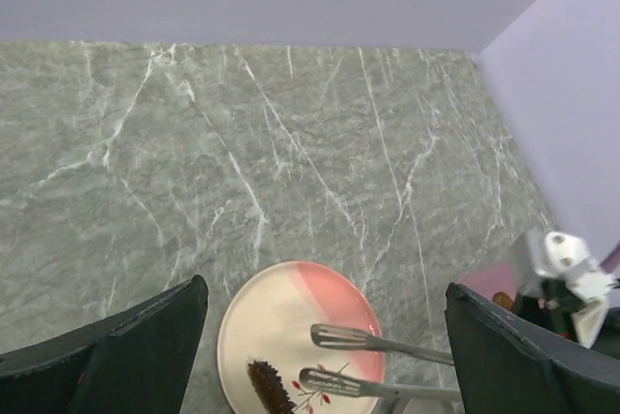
Give me the side offset to the plate at (291,296), measured from the fingertips. I need it in mm.

left by 55 millimetres

what's the forward distance to the plate at (291,296) from the fingertips along the gripper's axis
I need it in mm.

~183 millimetres

